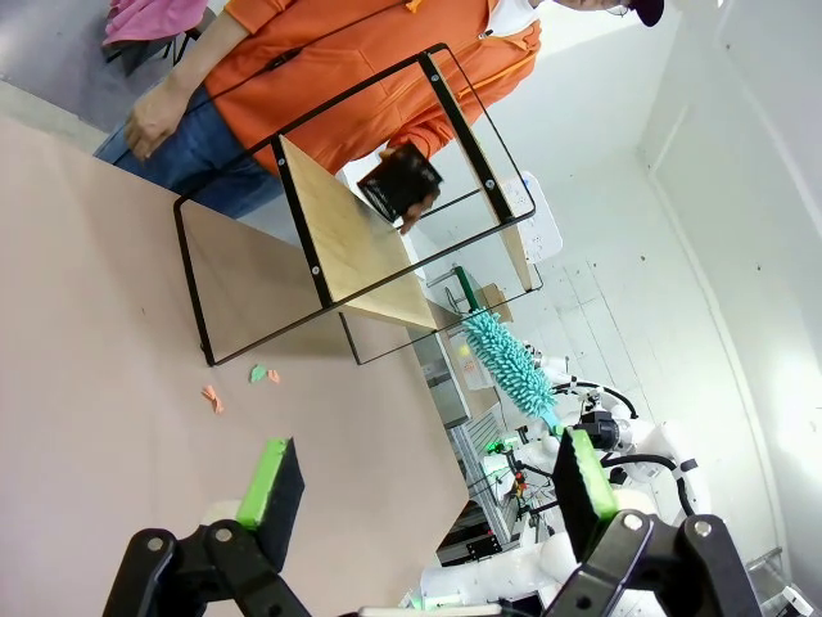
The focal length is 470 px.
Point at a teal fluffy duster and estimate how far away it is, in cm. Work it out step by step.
Pixel: (492, 343)
Opposite edges: (472, 316), (558, 424)
Size in pixels = √((558 - 472)² + (424 - 316)²) = 138 px
True size ≈ 31.0 cm
Distance from the camera = focal length × true size / size in pixels = 470 × 31.0 / 138 = 105.6 cm
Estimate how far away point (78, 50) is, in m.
1.40
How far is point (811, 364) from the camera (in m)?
2.04
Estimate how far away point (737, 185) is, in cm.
222.2
